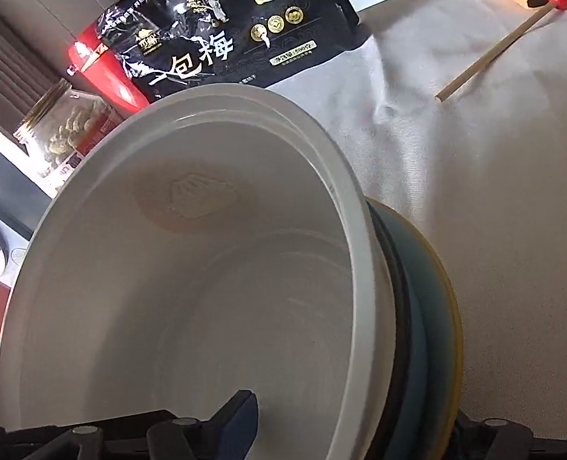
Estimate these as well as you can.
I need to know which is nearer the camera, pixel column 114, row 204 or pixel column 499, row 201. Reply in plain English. It's pixel column 114, row 204.
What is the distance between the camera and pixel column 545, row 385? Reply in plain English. Approximately 14.6 cm.
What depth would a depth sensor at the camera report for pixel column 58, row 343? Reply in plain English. Somewhere near 14.7 cm.
